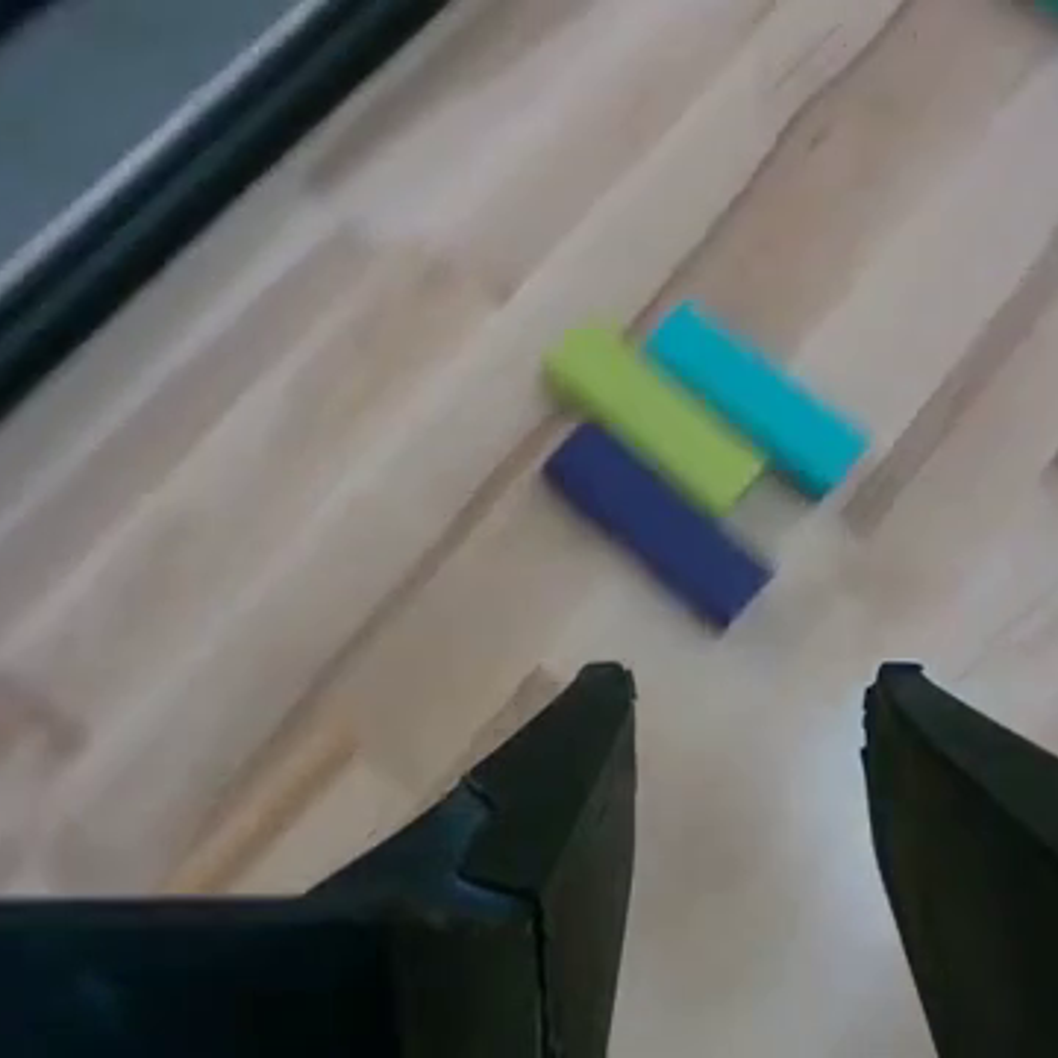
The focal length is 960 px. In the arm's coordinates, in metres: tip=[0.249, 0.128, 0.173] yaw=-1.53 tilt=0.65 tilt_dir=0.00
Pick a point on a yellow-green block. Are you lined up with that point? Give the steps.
Yellow-green block: at (603, 377)
Spot straight below the gripper: (683, 783)
Error right in the picture ≈ -0.025 m
Error up in the picture ≈ 0.123 m
Picture right, in the arm's axes = (cos(yaw), sin(yaw)) = (cos(-1.53), sin(-1.53)) = (0.041, -0.999)
Picture up, in the arm's axes = (-sin(yaw), cos(yaw)) = (0.999, 0.041)
Move = error right × picture right + error up × picture up = -0.025 × (0.041, -0.999) + 0.123 × (0.999, 0.041) = (0.122, 0.030) m
New position = tip + move = (0.249, 0.128) + (0.122, 0.030) = (0.371, 0.158) m
Length of the move = √(0.122² + 0.030²) = 0.126 m
Lined up (within 0.02 m)? 0.126 ≥ 0.02, so no
